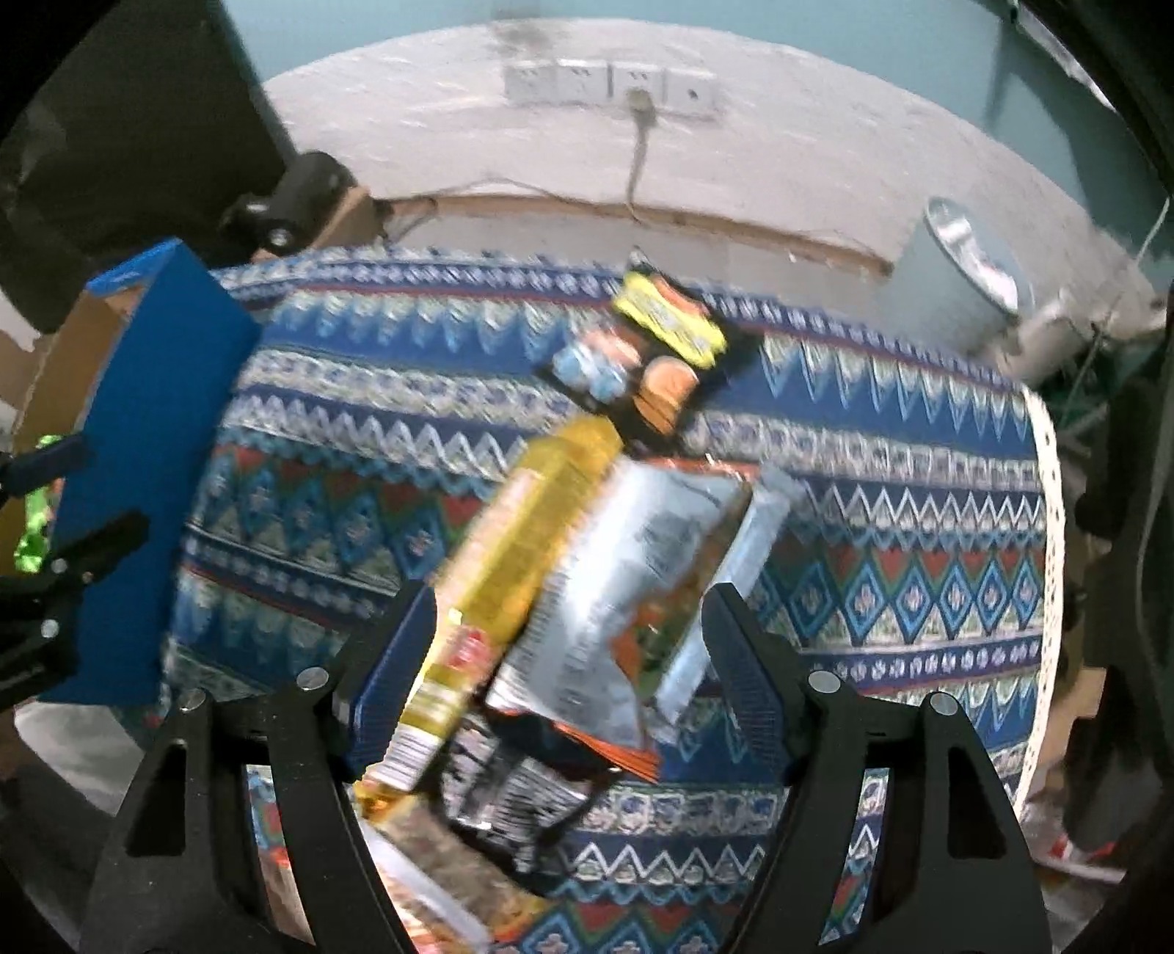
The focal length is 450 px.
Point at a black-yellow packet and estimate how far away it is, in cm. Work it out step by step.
Position in the image: (646, 365)
Endpoints: (603, 323), (700, 400)
Apparent size = √((700 − 603)² + (400 − 323)²) = 124 px
Physical size ≈ 6.0 cm
Distance = focal length × physical size ÷ apparent size = 450 × 6.0 ÷ 124 = 21.8 cm
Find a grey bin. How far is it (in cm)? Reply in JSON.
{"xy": [931, 303], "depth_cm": 49.2}
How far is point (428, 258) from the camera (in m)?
0.27
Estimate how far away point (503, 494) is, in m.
0.20
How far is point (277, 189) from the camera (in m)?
0.62
